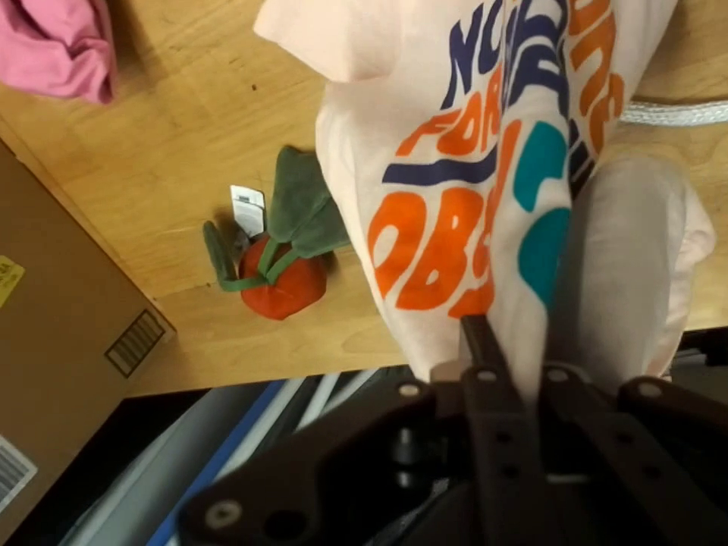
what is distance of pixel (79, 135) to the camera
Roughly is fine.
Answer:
0.54 m
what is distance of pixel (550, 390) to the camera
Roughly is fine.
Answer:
0.12 m
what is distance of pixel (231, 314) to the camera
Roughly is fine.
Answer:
0.63 m
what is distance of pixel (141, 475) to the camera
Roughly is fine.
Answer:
1.23 m
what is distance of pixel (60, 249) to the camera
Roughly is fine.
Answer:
0.59 m
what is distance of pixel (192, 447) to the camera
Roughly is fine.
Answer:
1.35 m
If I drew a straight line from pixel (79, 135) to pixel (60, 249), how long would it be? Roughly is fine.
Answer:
0.13 m
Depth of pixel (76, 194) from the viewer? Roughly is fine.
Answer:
0.59 m
